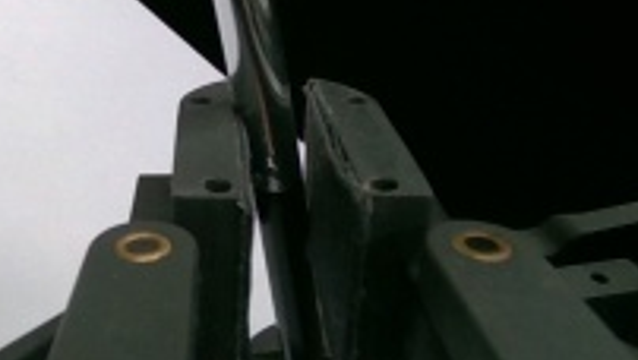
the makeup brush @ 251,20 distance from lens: 0.093 m
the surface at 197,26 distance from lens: 1.295 m
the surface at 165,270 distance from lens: 0.068 m
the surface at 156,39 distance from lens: 0.516 m
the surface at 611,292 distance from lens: 0.157 m
